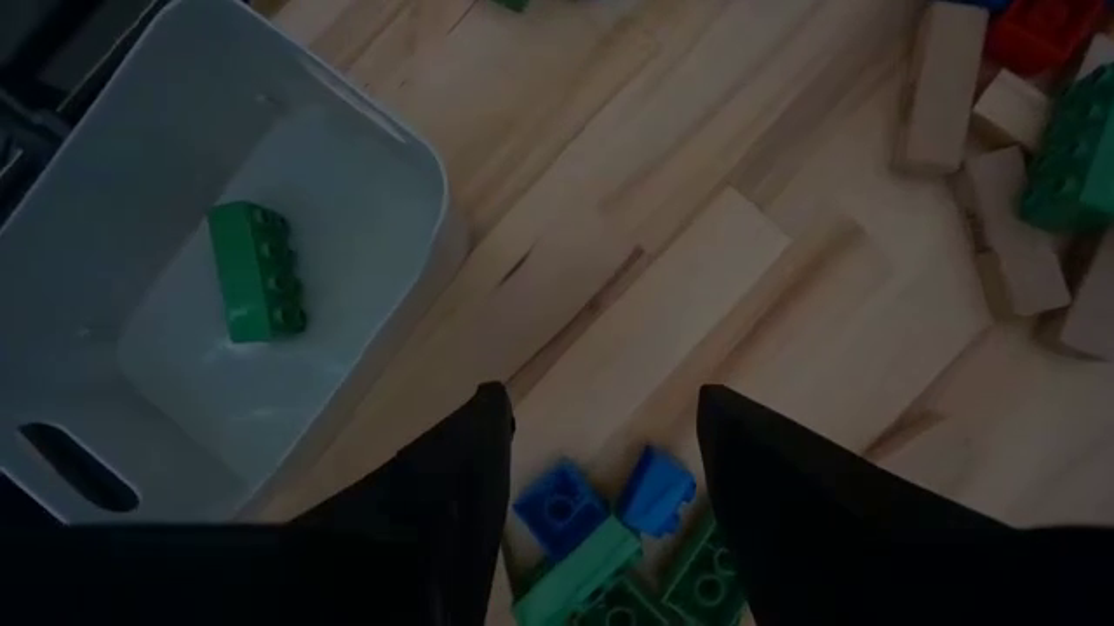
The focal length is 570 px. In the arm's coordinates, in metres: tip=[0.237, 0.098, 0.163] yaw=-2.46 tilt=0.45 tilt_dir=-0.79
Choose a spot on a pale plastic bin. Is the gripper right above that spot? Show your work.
Pale plastic bin: pixel (227, 120)
Going straight down, the gripper lands at: (600, 391)
Gap right in the picture ≈ -0.174 m
Gap up in the picture ≈ 0.128 m
Picture right, in the arm's axes = (cos(yaw), sin(yaw)) = (cos(-2.46), sin(-2.46)) = (-0.777, -0.630)
Picture up, in the arm's axes = (-sin(yaw), cos(yaw)) = (0.630, -0.777)
Move = gap right × picture right + gap up × picture up = -0.174 × (-0.777, -0.630) + 0.128 × (0.630, -0.777) = (0.216, 0.010) m
New position = tip + move = (0.237, 0.098) + (0.216, 0.010) = (0.453, 0.108) m
Length of the move = √(0.216² + 0.010²) = 0.216 m
Lined up (within 0.02 m)? 0.216 ≥ 0.02, so no
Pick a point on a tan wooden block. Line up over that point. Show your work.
Tan wooden block: pixel (949, 98)
Going straight down, the gripper lands at: (600, 391)
Gap right in the picture ≈ 0.161 m
Gap up in the picture ≈ 0.132 m
Picture right, in the arm's axes = (cos(yaw), sin(yaw)) = (cos(-2.46), sin(-2.46)) = (-0.777, -0.630)
Picture up, in the arm's axes = (-sin(yaw), cos(yaw)) = (0.630, -0.777)
Move = gap right × picture right + gap up × picture up = 0.161 × (-0.777, -0.630) + 0.132 × (0.630, -0.777) = (-0.042, -0.204) m
New position = tip + move = (0.237, 0.098) + (-0.042, -0.204) = (0.195, -0.106) m
Length of the move = √((-0.042)² + (-0.204)²) = 0.208 m
Lined up already (within 0.02 m)? 0.208 ≥ 0.02, so no
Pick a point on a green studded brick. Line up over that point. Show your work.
Green studded brick: pixel (1069, 193)
Going straight down, the gripper lands at: (600, 391)
Gap right in the picture ≈ 0.189 m
Gap up in the picture ≈ 0.079 m
Picture right, in the arm's axes = (cos(yaw), sin(yaw)) = (cos(-2.46), sin(-2.46)) = (-0.777, -0.630)
Picture up, in the arm's axes = (-sin(yaw), cos(yaw)) = (0.630, -0.777)
Move = gap right × picture right + gap up × picture up = 0.189 × (-0.777, -0.630) + 0.079 × (0.630, -0.777) = (-0.097, -0.180) m
New position = tip + move = (0.237, 0.098) + (-0.097, -0.180) = (0.140, -0.082) m
Length of the move = √((-0.097)² + (-0.180)²) = 0.204 m
Lined up already (within 0.02 m)? 0.204 ≥ 0.02, so no
